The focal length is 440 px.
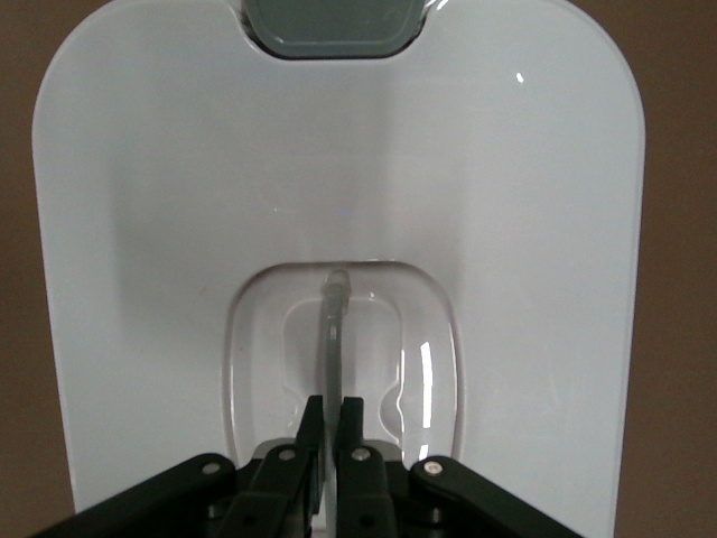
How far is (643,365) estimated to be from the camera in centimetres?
18.6

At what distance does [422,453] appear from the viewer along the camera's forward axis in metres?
0.18

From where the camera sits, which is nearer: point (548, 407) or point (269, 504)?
point (269, 504)

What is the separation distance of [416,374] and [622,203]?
102 millimetres

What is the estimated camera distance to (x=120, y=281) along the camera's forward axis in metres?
0.17

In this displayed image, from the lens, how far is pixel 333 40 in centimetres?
15.1

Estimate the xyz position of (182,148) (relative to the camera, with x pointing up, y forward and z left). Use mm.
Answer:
(47, 163, 68)

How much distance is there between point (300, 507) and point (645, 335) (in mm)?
159

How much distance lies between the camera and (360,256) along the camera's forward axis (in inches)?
6.46

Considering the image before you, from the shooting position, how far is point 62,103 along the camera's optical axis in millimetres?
162

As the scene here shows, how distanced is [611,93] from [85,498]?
0.895 ft

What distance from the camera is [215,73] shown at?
0.517 feet

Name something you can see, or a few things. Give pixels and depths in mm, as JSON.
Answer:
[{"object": "thin handle", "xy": [332, 318], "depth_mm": 165}]

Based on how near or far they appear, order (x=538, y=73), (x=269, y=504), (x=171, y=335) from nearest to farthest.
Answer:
(x=269, y=504)
(x=538, y=73)
(x=171, y=335)

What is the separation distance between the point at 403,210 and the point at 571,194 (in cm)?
6.3

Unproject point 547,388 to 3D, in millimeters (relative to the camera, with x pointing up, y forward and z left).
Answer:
(-47, 177, -76)

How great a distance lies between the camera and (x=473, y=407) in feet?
0.58

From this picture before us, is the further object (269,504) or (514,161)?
(514,161)
